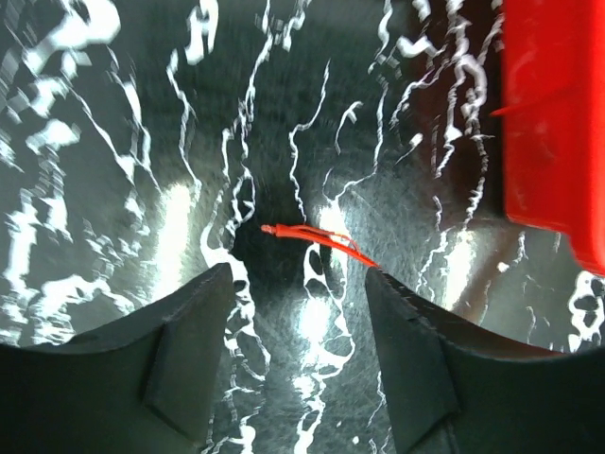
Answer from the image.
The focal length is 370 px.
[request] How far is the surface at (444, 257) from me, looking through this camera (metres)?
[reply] approx. 0.208 metres
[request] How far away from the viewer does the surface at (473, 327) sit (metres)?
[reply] approx. 0.086 metres
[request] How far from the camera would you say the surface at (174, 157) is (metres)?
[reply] approx. 0.184 metres
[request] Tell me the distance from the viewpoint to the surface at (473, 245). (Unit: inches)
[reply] approx. 8.2 inches
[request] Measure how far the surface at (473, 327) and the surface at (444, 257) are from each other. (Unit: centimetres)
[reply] approx. 12.8 centimetres
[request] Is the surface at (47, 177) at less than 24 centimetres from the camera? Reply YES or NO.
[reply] YES
